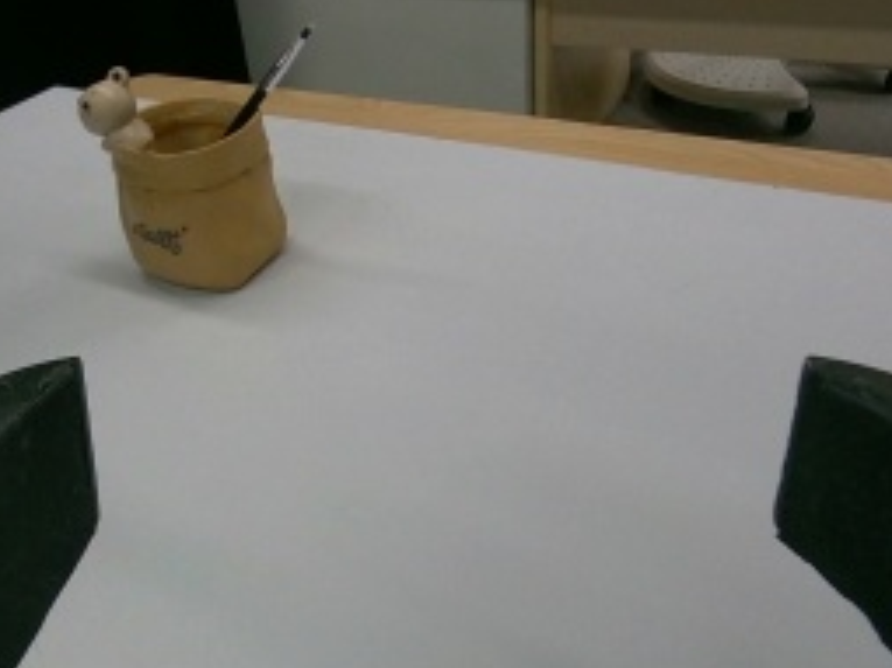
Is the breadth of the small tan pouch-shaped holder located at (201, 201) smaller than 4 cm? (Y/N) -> N
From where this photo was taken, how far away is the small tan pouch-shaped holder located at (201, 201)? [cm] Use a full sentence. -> Looking through the camera, the small tan pouch-shaped holder located at (201, 201) is about 35.6 cm away.
